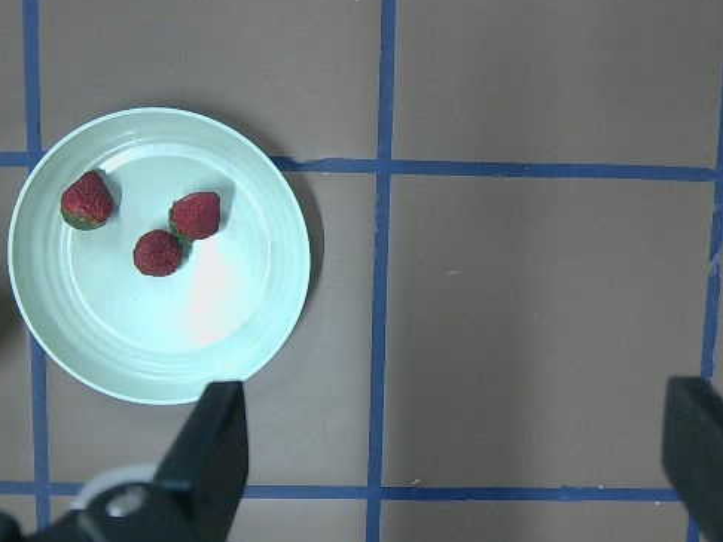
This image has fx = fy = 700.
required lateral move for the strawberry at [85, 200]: left
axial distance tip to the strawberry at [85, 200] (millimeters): 293
